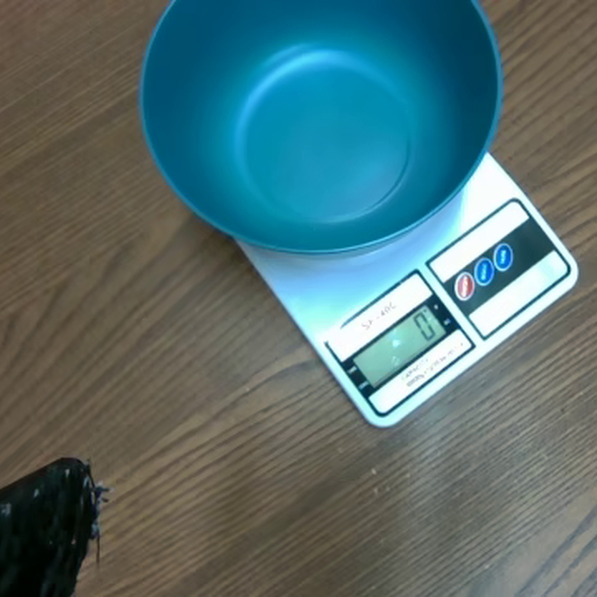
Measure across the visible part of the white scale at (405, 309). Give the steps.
Actual size ≈ 15.1 cm
Opposite edges: (310, 340), (516, 185)
Apparent size = sqrt((516 - 310)^2 + (340 - 185)^2) = 258 px
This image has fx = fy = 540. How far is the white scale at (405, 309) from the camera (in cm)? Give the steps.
Distance = focal length * actual size / apparent size = 540 * 15.1 / 258 = 31.6 cm
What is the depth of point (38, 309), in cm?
33.5
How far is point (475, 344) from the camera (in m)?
0.307
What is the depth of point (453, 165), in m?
0.272
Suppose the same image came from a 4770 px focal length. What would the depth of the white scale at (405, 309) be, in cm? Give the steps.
Distance = focal length * actual size / apparent size = 4770 * 15.1 / 258 = 279.2 cm
